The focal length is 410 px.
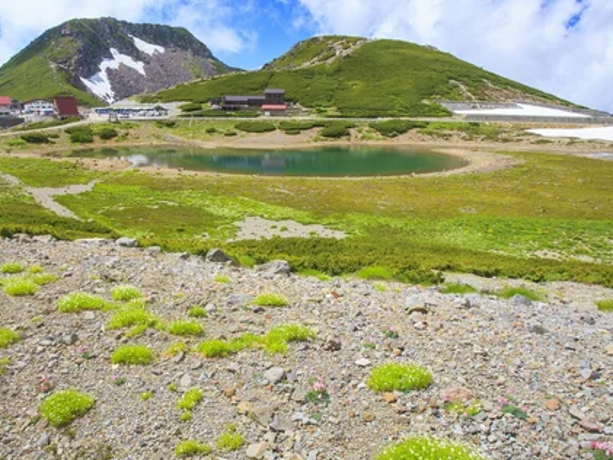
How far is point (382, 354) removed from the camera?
488 inches

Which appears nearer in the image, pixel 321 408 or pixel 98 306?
pixel 321 408

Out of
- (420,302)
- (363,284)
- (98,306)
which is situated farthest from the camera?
(363,284)

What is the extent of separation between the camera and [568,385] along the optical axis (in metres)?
11.2

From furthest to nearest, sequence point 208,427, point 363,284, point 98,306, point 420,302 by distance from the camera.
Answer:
point 363,284 > point 420,302 > point 98,306 > point 208,427

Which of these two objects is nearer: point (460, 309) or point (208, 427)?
point (208, 427)

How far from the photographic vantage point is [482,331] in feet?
47.1

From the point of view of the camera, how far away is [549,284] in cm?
2631

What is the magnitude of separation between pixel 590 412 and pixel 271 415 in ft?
23.2

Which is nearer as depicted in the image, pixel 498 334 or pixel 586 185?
pixel 498 334

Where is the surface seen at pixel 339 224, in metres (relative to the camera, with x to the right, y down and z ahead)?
(3.31, -0.57, 44.18)

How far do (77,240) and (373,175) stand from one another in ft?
215

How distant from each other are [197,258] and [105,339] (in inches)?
406

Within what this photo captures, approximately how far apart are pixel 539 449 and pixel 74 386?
10546 mm

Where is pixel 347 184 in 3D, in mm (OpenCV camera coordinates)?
(6422, -7656, 69434)

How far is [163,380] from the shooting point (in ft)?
34.4

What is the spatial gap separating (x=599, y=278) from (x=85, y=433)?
2924 cm

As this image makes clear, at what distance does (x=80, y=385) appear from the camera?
10.1 m

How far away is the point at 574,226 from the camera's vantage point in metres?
45.3

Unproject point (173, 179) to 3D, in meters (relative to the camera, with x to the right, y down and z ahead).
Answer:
(-23.18, -8.73, 69.23)

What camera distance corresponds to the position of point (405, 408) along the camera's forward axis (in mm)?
10053

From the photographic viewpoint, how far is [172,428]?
906 cm

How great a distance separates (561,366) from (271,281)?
10.3 metres
